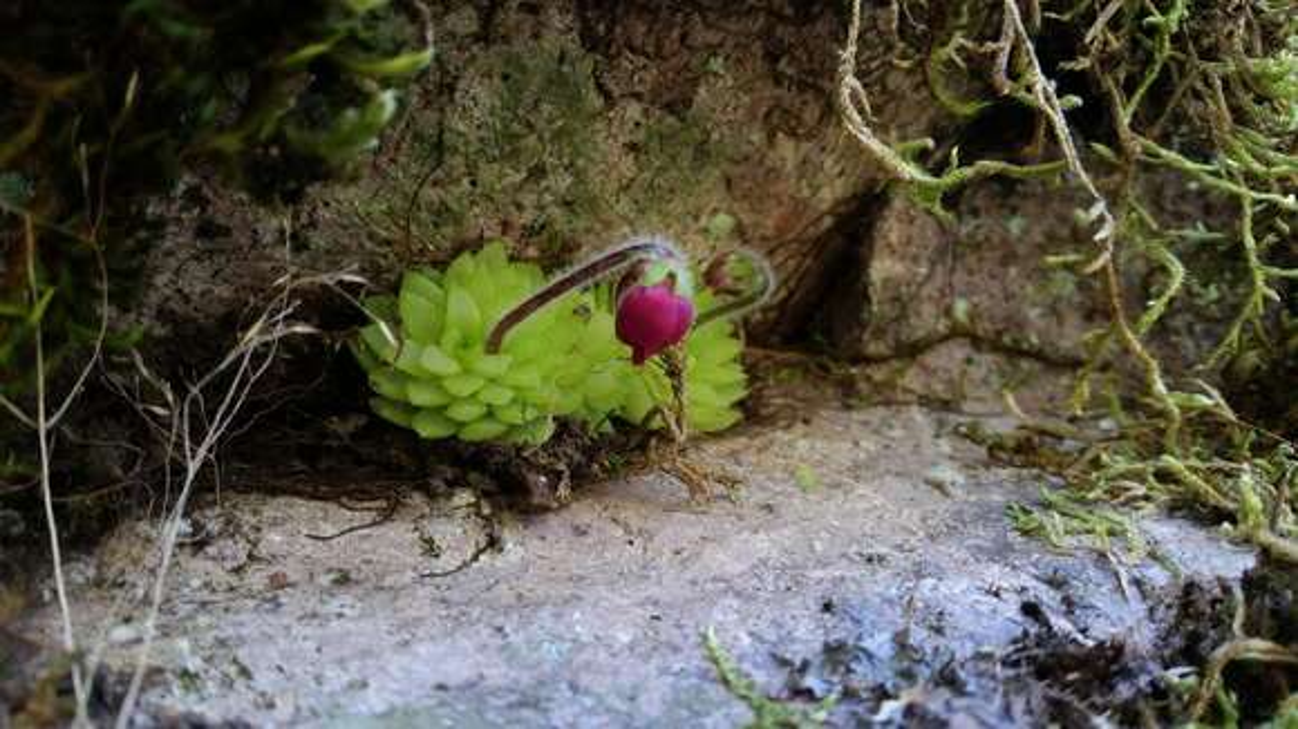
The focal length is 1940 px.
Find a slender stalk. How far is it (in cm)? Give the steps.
Pixel: (45, 475)
Edges: (23, 220), (81, 721)
Span in the image = sqrt((81 - 23)**2 + (721 - 220)**2) = 504 px
Real span ~ 7.2 cm
Distance from the camera = focal length * real span / span in the image = 1940 * 7.2 / 504 = 27.7 cm
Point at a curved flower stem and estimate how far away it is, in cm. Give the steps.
Pixel: (580, 280)
Edges: (486, 341), (663, 238)
Span in the image = sqrt((663 - 486)**2 + (341 - 238)**2) = 205 px
Real span ~ 3.4 cm
Distance from the camera = focal length * real span / span in the image = 1940 * 3.4 / 205 = 32.2 cm
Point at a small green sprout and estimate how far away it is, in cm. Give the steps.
Pixel: (558, 345)
Edges: (356, 358), (737, 336)
Span in the image = sqrt((737 - 356)**2 + (358 - 336)**2) = 382 px
Real span ~ 6.4 cm
Distance from the camera = focal length * real span / span in the image = 1940 * 6.4 / 382 = 32.5 cm
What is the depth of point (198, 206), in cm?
31.4
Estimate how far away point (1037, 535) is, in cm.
32.8
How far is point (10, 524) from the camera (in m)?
0.29
